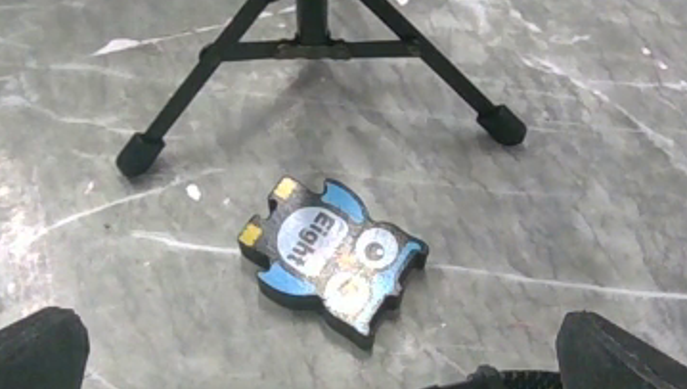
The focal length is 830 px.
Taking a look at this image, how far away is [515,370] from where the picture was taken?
339 mm

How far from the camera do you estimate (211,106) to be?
1.280ft

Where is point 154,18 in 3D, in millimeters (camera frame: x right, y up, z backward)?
(-93, 86, -411)

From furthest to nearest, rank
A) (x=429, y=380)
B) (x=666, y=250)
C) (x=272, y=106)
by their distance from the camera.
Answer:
1. (x=272, y=106)
2. (x=666, y=250)
3. (x=429, y=380)

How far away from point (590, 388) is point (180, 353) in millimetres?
238

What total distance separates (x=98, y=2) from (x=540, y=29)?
8.60 inches

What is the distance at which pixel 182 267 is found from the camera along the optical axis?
356mm

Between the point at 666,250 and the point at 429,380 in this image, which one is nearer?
the point at 429,380

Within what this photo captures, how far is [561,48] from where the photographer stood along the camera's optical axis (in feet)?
1.335

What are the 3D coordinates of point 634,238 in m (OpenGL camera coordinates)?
(0.128, -0.020, -0.365)

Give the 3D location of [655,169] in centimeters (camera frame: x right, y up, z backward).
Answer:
(14.2, 1.1, -37.9)

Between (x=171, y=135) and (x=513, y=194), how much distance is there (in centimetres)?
15.8

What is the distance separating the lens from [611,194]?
374mm

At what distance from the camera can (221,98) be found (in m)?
0.392

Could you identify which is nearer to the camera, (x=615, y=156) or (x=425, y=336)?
(x=425, y=336)

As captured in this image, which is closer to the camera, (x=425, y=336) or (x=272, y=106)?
(x=425, y=336)

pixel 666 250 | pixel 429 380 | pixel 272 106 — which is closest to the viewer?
pixel 429 380

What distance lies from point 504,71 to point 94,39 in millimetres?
198

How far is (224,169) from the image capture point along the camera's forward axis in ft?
1.235

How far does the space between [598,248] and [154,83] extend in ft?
0.713

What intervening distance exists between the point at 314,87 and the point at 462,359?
0.475 ft

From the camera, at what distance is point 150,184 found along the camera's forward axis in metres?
0.373

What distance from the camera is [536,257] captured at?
1.183ft
